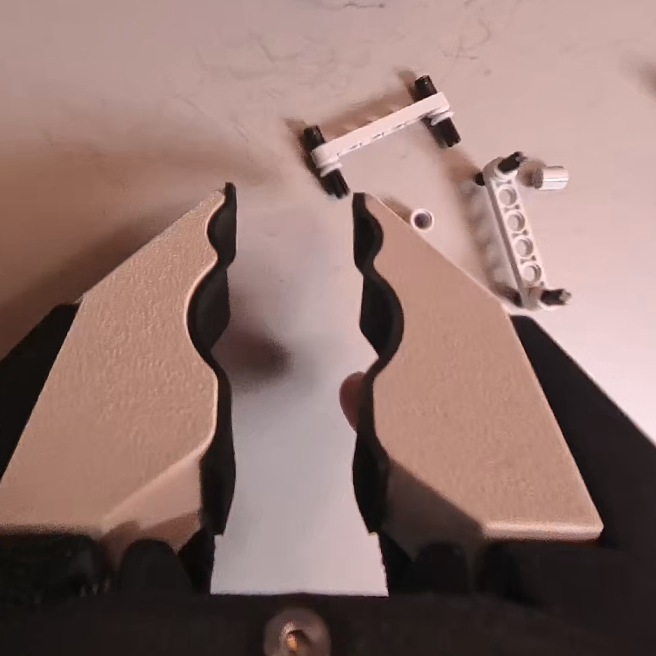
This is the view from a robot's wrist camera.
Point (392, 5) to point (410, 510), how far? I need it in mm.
163 mm
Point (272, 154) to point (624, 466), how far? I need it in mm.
129 mm
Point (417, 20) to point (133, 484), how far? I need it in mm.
169 mm
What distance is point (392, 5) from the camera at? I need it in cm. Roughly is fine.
17 cm
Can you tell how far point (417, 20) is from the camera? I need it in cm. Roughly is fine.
17 cm
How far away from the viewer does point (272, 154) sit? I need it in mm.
167 mm
